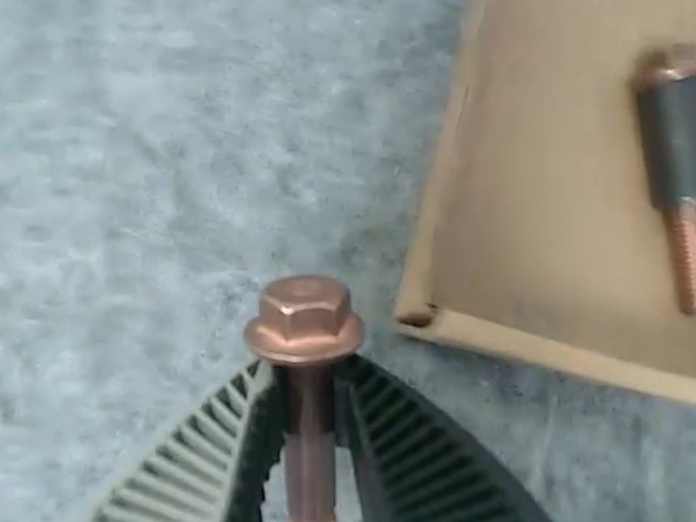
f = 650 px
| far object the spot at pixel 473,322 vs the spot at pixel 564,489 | The spot at pixel 564,489 |
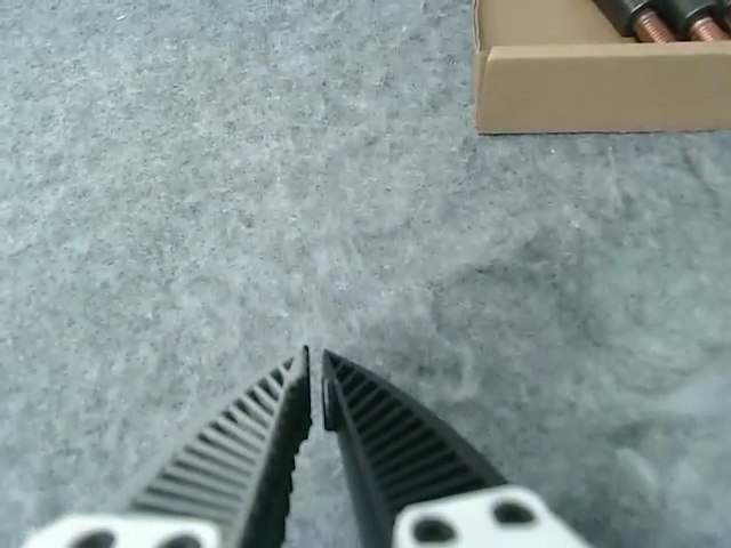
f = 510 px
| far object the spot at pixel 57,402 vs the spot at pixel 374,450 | The spot at pixel 57,402 |
